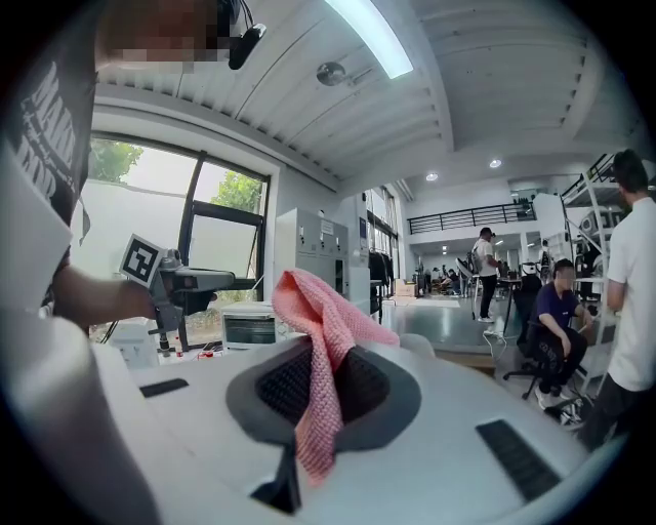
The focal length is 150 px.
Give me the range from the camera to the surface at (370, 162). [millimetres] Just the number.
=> 2118
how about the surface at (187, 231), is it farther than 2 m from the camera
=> No
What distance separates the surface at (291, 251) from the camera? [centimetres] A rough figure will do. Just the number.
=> 146
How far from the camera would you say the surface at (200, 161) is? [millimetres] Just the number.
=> 1275
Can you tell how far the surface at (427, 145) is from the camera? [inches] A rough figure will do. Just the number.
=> 62
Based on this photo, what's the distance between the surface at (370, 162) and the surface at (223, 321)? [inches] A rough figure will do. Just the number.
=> 104
